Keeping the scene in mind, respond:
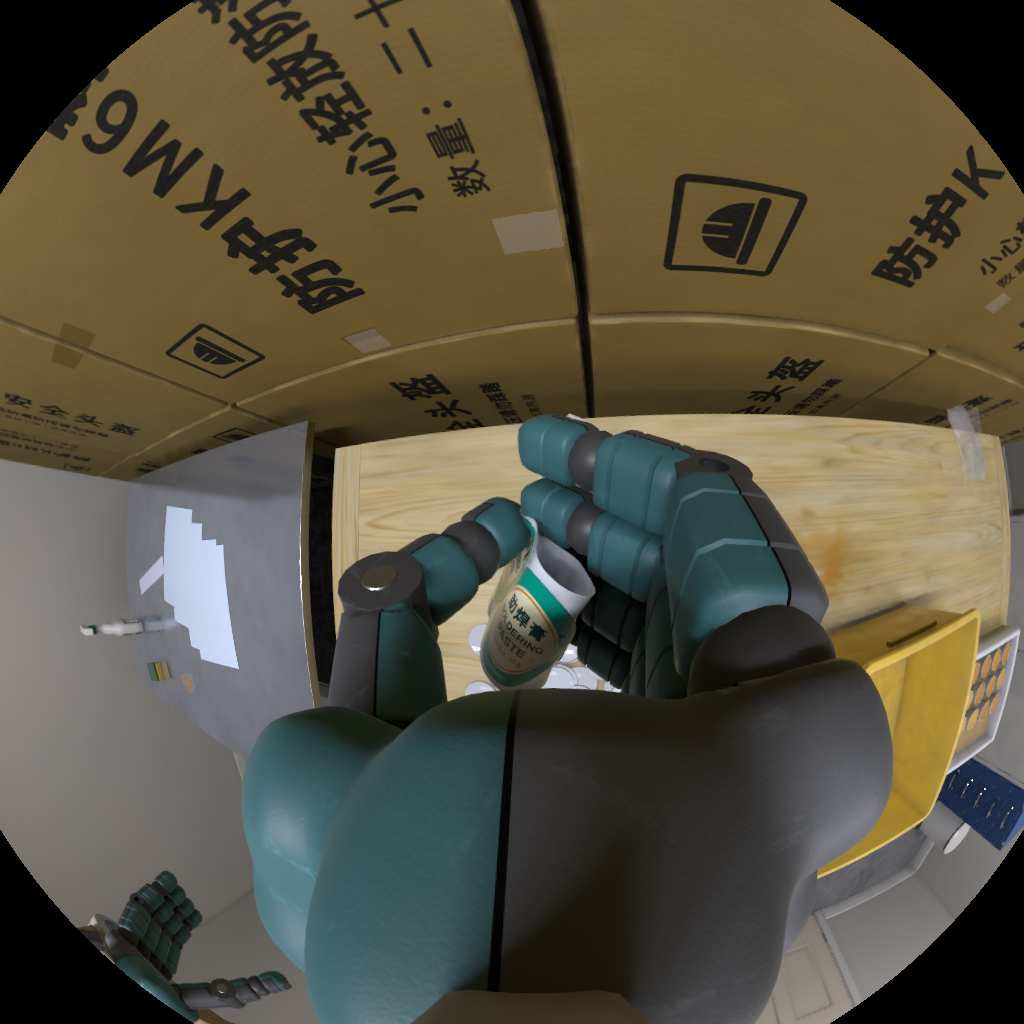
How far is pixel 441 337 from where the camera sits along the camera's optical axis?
1.492 ft

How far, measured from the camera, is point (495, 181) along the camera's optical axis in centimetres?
20.4

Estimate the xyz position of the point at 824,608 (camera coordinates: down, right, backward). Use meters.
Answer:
(0.017, 0.054, -0.045)

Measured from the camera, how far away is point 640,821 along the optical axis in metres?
0.02

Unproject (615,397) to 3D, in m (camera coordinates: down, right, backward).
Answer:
(-0.218, 0.197, -0.649)

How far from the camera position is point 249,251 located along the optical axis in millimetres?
224

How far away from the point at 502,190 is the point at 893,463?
0.73 metres

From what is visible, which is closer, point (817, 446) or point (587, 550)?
point (587, 550)

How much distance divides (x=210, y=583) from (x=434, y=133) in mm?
970

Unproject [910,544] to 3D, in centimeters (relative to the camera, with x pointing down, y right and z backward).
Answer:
(5.9, 71.7, -36.6)

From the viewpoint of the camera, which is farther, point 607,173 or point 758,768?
point 607,173

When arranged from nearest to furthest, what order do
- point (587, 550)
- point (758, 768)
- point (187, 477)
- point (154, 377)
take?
point (758, 768)
point (587, 550)
point (154, 377)
point (187, 477)

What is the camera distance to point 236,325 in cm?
33.3

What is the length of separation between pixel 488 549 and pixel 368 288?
1.163ft

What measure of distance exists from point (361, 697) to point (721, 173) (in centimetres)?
38.9

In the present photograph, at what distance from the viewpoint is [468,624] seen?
0.54m

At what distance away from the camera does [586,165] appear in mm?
186

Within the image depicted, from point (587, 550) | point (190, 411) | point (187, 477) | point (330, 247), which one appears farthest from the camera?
point (187, 477)

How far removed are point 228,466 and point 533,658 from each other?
0.90m

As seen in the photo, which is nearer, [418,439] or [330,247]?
[330,247]

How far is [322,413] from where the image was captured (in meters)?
0.67

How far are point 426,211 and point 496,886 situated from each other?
0.36 metres

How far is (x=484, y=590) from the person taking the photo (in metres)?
0.54
